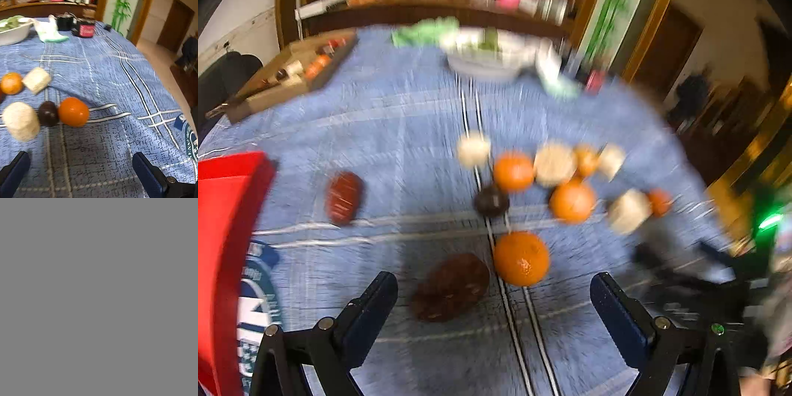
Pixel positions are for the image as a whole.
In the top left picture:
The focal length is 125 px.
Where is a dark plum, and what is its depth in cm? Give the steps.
Pixel: (48, 113)
Opposite edges: (45, 100), (49, 126)
Size in pixels = √((49 − 45)² + (126 − 100)²) = 26 px
Physical size ≈ 2.8 cm
Depth = focal length × physical size ÷ size in pixels = 125 × 2.8 ÷ 26 = 13.5 cm
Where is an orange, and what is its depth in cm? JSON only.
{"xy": [73, 111], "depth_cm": 12.0}
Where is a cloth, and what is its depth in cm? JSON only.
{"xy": [50, 31], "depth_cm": 26.8}
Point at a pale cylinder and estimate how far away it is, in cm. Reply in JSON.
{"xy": [21, 121], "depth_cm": 10.3}
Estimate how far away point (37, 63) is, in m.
0.174
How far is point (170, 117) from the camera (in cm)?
15.2
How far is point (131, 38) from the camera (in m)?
0.641
